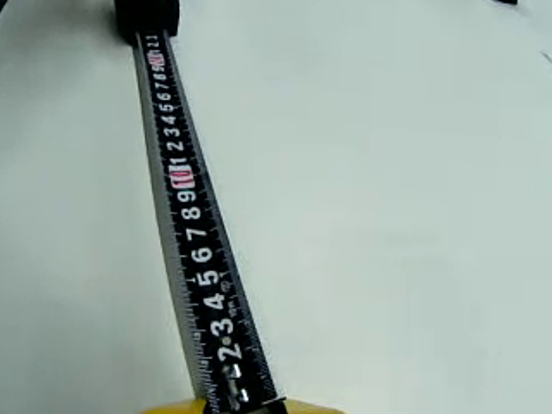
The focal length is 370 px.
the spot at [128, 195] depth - 163 mm
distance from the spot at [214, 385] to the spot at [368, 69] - 214 mm
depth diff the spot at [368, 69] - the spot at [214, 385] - 123 mm
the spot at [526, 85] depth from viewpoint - 266 mm
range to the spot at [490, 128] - 220 mm
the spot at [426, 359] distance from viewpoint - 136 mm
